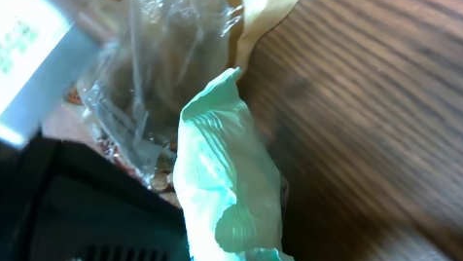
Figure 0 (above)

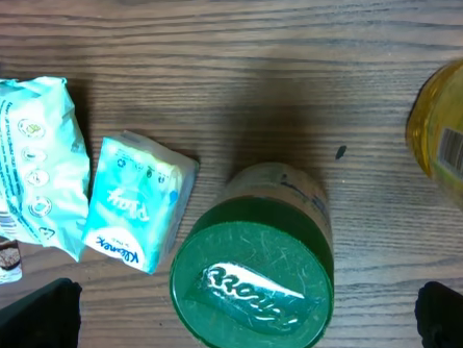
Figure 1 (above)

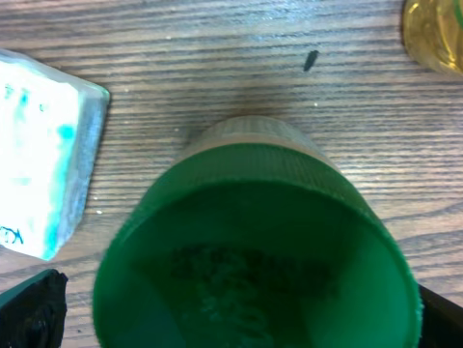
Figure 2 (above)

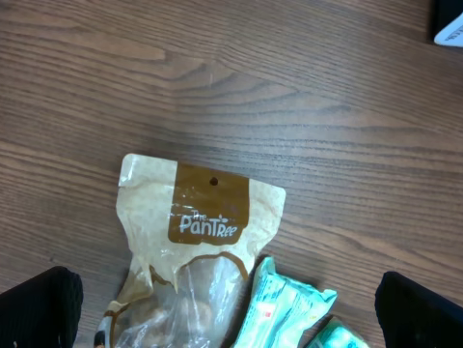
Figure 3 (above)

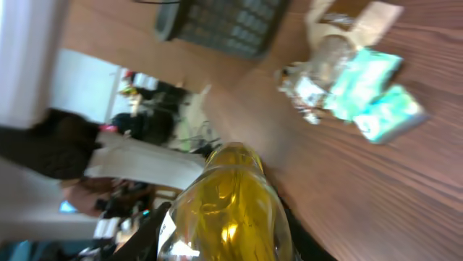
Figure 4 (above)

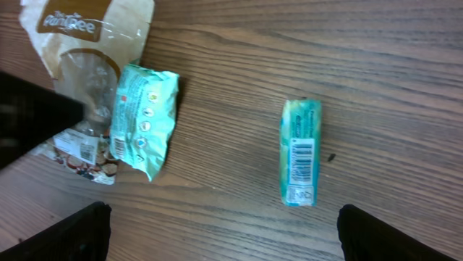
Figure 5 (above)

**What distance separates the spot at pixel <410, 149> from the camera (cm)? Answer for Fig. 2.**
13.4 cm, roughly.

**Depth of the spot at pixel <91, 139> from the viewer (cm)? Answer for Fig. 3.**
29.3 cm, roughly.

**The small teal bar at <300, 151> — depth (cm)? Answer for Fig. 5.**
Depth: 16.0 cm.

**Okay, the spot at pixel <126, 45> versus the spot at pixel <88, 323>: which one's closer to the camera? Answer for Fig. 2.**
Should be the spot at pixel <126, 45>.

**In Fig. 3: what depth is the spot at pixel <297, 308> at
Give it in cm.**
The depth is 27.7 cm.

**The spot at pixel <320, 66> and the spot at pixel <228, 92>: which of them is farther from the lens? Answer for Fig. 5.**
The more distant is the spot at pixel <228, 92>.

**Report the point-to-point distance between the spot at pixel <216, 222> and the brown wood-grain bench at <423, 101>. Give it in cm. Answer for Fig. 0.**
I get 7.2 cm.

